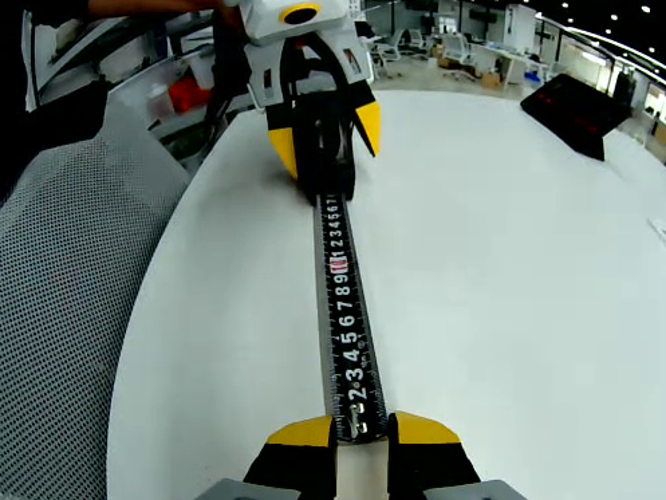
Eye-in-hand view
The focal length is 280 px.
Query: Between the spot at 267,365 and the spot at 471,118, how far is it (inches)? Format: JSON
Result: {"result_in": 16.8}
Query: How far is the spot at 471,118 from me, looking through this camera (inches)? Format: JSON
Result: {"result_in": 14.5}
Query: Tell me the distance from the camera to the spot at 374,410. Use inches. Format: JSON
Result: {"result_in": 4.3}
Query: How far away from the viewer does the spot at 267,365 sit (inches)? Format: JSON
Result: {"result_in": 5.7}
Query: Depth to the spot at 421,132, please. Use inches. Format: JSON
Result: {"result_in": 13.1}
